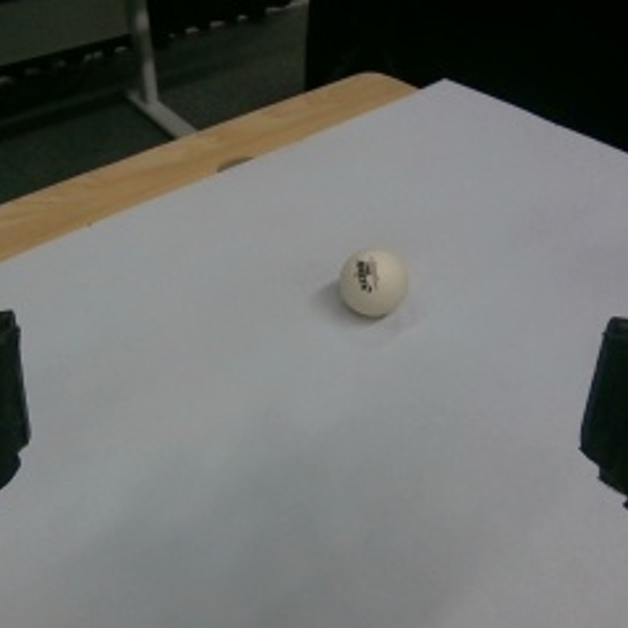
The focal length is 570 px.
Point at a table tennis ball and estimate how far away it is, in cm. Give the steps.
Pixel: (372, 273)
Opposite edges: (338, 282), (406, 282)
Apparent span = 406 − 338 = 68 px
True span ≈ 3.9 cm
Distance = focal length × true span / apparent span = 570 × 3.9 / 68 = 32.7 cm
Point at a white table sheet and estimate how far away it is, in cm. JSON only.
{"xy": [307, 467], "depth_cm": 27.5}
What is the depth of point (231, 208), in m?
0.425
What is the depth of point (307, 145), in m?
0.489
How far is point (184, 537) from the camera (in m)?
0.251
